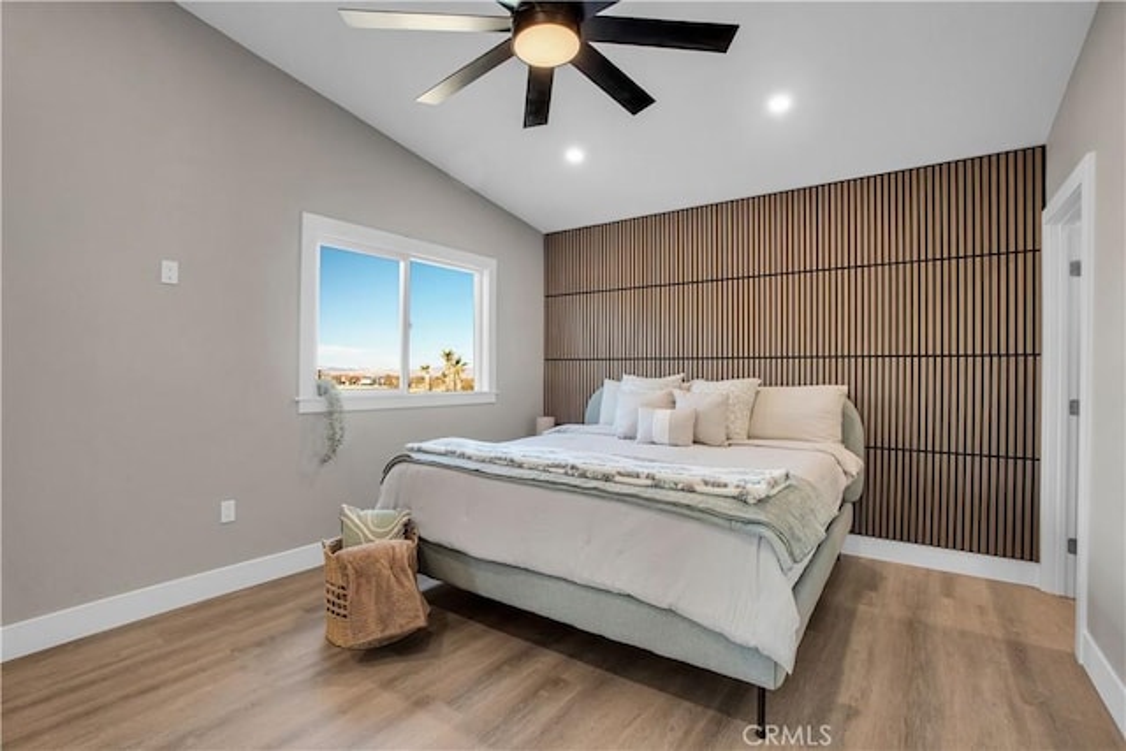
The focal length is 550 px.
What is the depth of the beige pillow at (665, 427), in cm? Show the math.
Edge pixels: (636, 427), (694, 427)
True size ≈ 36.6 cm
Size in the image = 694 - 636 = 58 px
Depth = focal length * true size / size in the image = 550 * 36.6 / 58 = 347.1 cm
